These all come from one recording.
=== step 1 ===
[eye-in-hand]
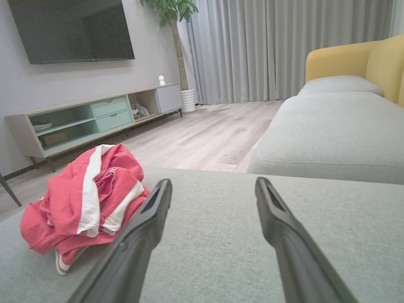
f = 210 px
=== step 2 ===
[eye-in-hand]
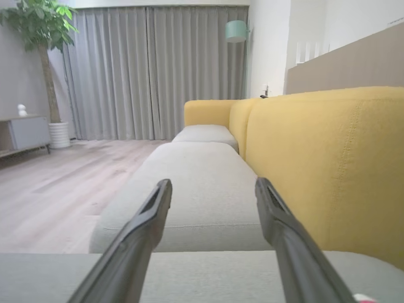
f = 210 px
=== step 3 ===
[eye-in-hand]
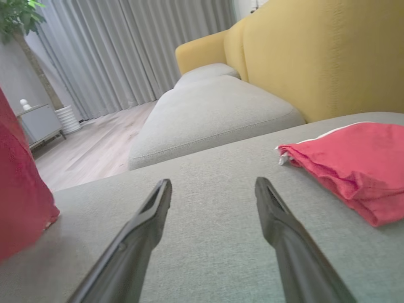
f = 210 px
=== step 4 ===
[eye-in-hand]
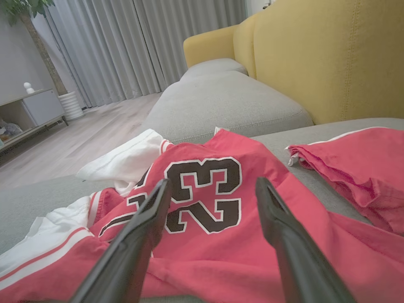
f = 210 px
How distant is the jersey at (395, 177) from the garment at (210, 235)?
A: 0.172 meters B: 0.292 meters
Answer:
A
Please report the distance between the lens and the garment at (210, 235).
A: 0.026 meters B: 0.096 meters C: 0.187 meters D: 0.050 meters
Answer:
C
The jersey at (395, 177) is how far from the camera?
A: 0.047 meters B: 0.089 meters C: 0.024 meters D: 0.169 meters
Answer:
D
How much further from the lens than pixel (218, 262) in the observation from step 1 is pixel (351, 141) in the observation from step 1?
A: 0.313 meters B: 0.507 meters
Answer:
A
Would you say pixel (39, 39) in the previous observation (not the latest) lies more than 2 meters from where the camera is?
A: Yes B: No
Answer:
A
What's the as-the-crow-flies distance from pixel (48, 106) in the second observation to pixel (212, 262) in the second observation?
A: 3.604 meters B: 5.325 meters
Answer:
A
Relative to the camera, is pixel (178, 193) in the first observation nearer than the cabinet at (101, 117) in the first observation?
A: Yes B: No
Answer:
A
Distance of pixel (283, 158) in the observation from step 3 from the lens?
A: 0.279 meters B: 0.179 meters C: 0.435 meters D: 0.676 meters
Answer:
A
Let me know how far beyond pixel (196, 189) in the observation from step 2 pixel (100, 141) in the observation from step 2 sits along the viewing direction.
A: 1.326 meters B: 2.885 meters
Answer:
B
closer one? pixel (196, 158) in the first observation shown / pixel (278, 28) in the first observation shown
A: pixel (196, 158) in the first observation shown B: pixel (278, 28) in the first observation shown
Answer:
A
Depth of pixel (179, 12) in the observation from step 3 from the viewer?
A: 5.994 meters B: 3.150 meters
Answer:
B
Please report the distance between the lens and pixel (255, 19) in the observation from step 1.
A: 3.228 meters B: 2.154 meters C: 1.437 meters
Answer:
A
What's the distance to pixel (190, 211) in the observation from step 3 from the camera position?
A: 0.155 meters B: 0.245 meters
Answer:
B
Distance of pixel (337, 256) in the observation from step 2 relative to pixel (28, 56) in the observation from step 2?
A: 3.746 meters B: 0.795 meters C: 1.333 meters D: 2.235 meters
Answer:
A
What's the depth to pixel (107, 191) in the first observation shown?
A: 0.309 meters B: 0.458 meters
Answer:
A
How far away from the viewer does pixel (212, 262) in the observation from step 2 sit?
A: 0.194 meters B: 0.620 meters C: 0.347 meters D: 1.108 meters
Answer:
C
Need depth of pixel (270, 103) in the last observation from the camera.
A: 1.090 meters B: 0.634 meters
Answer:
B
